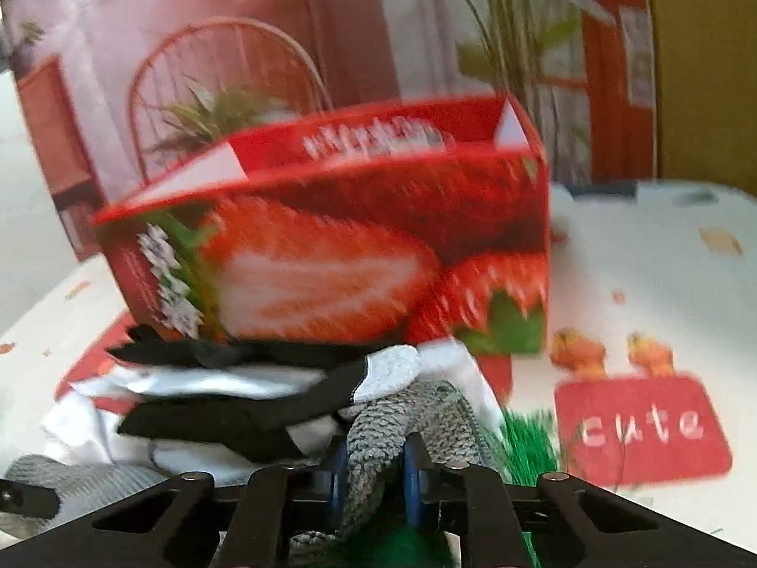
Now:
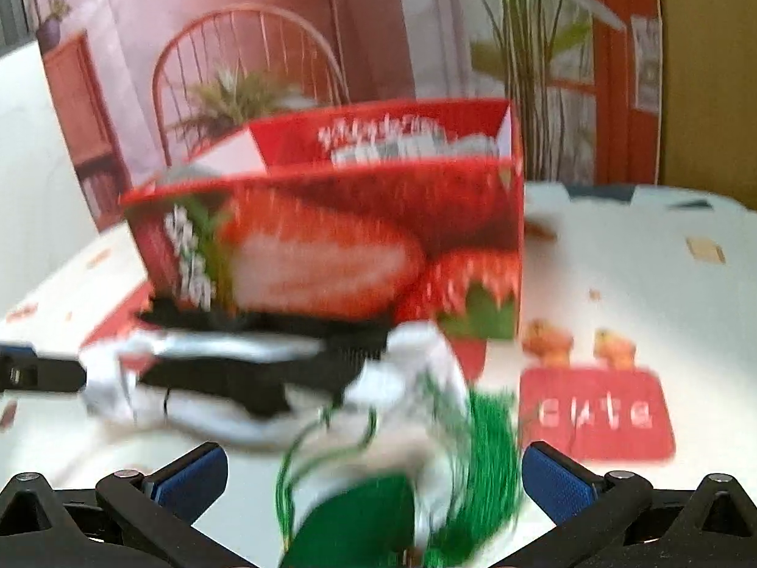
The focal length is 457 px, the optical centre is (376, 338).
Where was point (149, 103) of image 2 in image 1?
[125, 126]
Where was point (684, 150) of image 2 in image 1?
[682, 143]
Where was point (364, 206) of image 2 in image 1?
[368, 210]
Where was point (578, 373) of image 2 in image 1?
[616, 385]
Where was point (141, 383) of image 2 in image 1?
[121, 433]
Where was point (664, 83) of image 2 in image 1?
[656, 76]
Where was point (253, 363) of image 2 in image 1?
[249, 400]
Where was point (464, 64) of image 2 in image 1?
[450, 68]
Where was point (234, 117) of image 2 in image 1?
[213, 136]
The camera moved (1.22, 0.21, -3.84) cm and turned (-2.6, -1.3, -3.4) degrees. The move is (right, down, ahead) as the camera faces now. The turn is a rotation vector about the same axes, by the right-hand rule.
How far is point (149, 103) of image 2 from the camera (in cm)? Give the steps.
Match in image 1: (125, 126)
Lens distortion: too large to triangulate
Depth: about 74.9 cm
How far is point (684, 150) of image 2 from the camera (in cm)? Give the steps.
Match in image 1: (682, 143)
Lens distortion: too large to triangulate
Depth: about 53.7 cm
